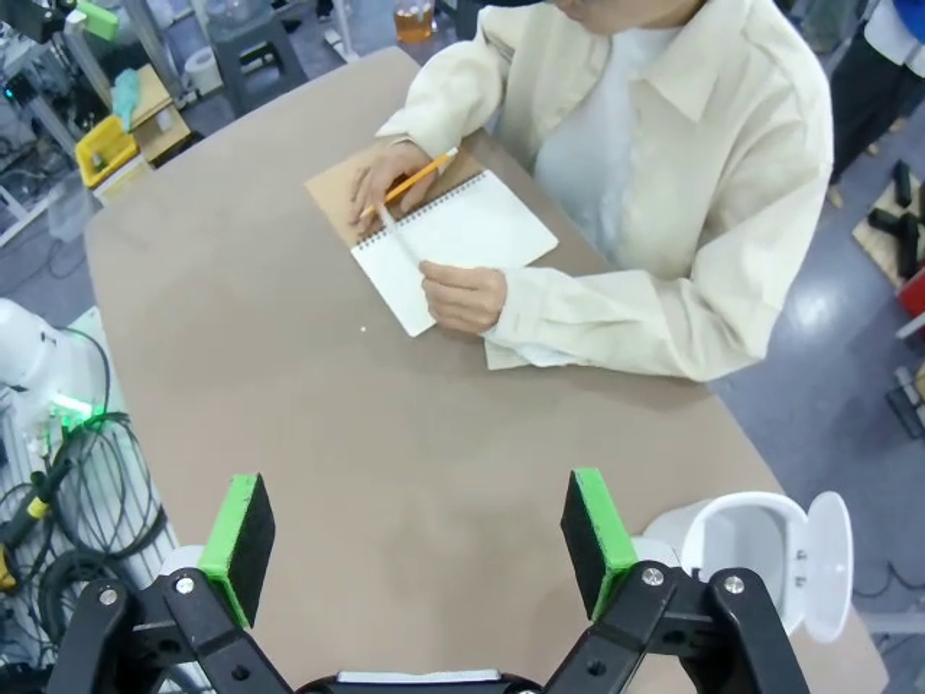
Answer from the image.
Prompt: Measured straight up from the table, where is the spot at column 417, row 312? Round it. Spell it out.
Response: Zero centimetres.

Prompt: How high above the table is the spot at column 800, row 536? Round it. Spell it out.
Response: Thirteen centimetres.

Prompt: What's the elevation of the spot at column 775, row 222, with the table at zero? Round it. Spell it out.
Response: Seventeen centimetres.

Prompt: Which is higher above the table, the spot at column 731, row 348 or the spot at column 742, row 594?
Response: The spot at column 742, row 594.

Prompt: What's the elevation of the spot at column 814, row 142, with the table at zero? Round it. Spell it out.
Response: Twenty-four centimetres.

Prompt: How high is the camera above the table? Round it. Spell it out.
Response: Fifty-three centimetres.

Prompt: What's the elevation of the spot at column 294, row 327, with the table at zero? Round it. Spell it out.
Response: Zero centimetres.

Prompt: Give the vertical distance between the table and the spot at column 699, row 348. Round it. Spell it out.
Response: Six centimetres.

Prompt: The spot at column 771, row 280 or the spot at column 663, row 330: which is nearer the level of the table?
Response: The spot at column 663, row 330.

